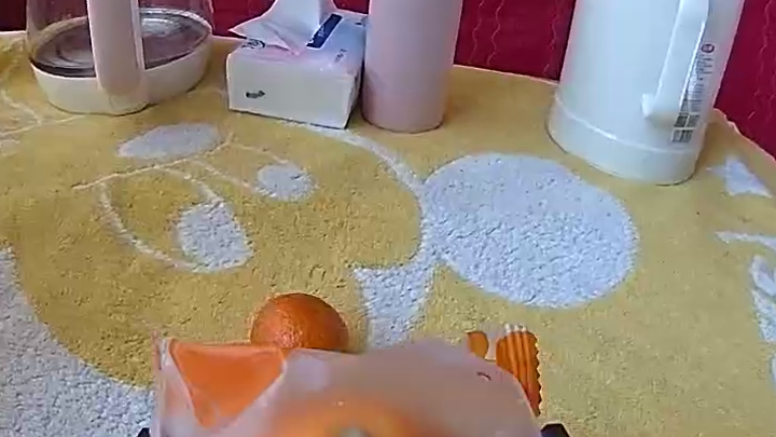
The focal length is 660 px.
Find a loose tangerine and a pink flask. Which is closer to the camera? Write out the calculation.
Loose tangerine: at (300, 323), depth ≈ 25.7 cm
Pink flask: at (418, 18), depth ≈ 42.0 cm
Depths: 25.7 < 42.0
Closer to the camera: loose tangerine
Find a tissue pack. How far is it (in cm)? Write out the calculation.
Pixel: (300, 67)
Edges: (235, 33), (362, 58)
Apparent span = √((362 - 235)² + (58 - 33)²) = 129 px
Actual span ≈ 9.3 cm
Depth = focal length · actual span / apparent span = 660 · 9.3 / 129 = 47.6 cm
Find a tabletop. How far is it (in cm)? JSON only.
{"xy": [736, 418], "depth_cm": 26.7}
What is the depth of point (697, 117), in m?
0.423
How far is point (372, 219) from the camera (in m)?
0.363
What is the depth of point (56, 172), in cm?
37.6
